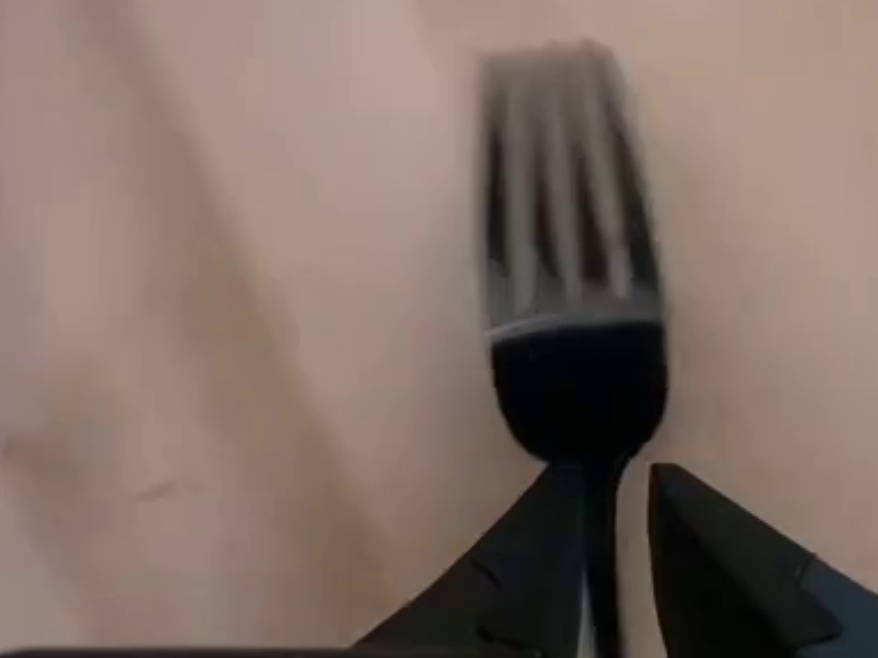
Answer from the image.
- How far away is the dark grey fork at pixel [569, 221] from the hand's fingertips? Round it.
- 4 cm.
